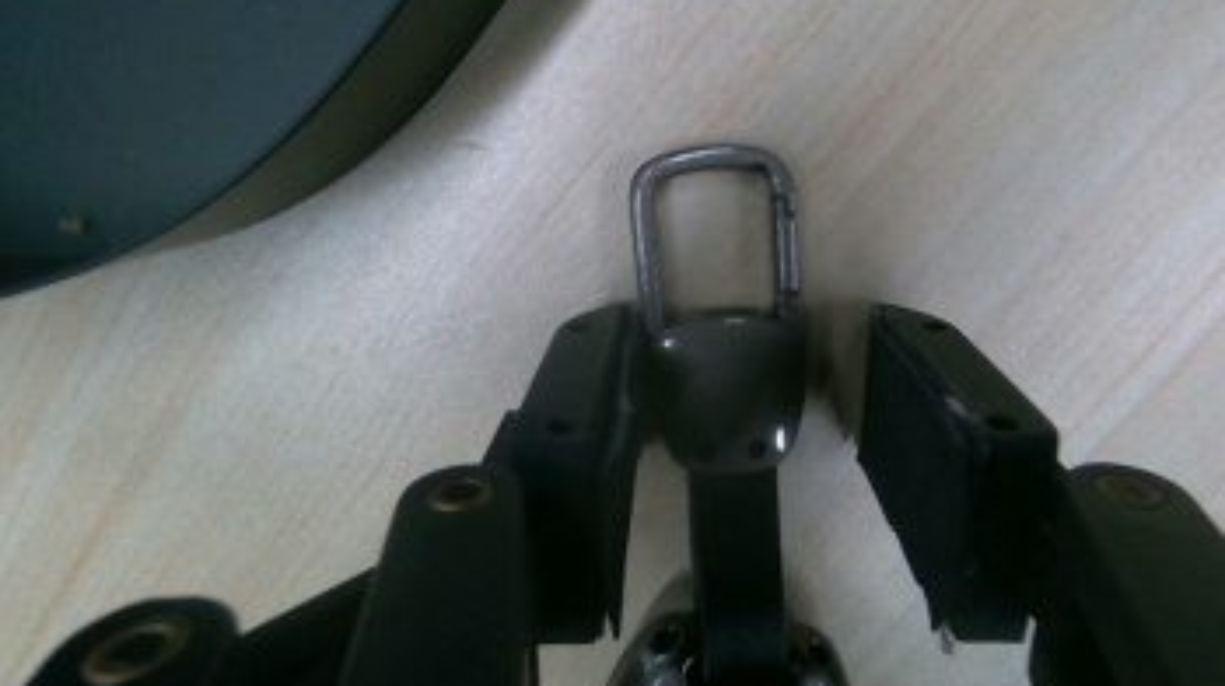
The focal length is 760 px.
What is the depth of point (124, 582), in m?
0.117
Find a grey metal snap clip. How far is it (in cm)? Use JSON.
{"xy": [726, 355], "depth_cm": 8.7}
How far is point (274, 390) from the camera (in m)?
0.109
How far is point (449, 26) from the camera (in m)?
0.084
